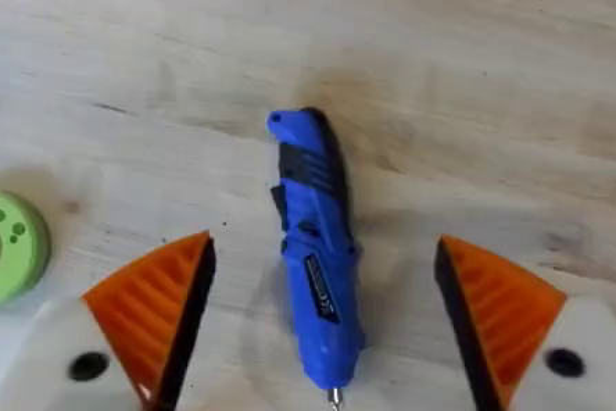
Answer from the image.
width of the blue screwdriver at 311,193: 52 mm
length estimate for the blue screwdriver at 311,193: 220 mm
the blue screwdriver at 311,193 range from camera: 358 mm
